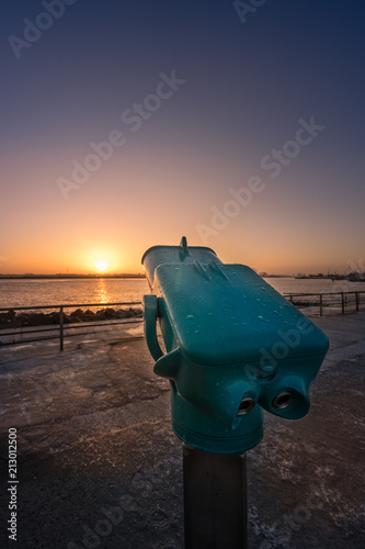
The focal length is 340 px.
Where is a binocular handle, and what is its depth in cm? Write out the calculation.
Position in the image: (151, 325)
Endpoints: (149, 294), (156, 360)
Size in pixels = sqrt((156 - 149)^2 + (360 - 294)^2) = 66 px
Physical size ≈ 16.2 cm
Depth = focal length * physical size / size in pixels = 340 * 16.2 / 66 = 83.5 cm
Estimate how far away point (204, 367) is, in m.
0.656
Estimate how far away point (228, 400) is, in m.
0.652
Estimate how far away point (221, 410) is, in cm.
65.8
